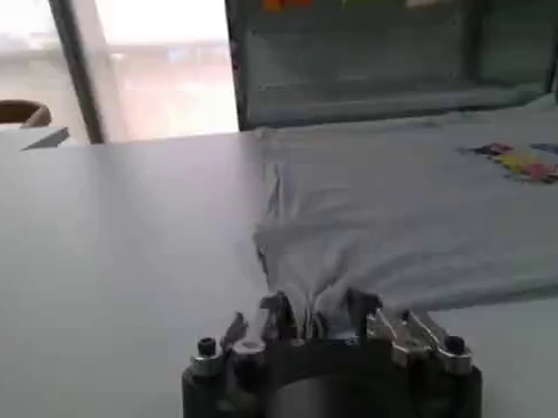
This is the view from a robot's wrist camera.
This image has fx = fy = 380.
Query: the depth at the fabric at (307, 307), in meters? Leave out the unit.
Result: 0.210
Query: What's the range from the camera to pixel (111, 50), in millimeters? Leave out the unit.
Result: 1625
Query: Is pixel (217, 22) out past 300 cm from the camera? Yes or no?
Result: No
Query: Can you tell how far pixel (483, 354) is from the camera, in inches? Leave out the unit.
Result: 7.3
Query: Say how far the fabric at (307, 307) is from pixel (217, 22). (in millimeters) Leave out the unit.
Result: 1589
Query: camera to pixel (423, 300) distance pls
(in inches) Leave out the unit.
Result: 8.5
